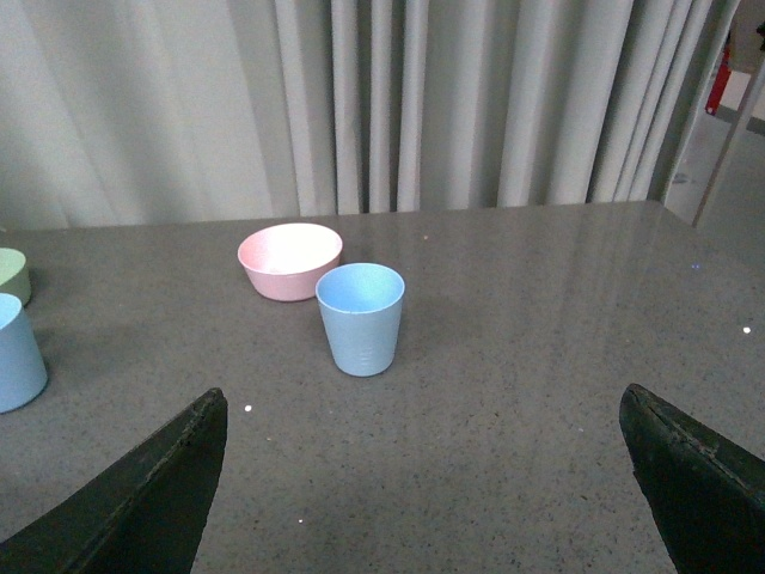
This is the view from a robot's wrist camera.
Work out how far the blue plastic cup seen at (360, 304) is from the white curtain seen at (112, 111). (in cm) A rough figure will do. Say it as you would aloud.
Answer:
Forty-six centimetres
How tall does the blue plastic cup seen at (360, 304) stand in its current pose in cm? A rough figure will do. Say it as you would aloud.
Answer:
Eight centimetres
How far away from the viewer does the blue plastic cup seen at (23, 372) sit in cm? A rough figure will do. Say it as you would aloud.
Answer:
Forty centimetres
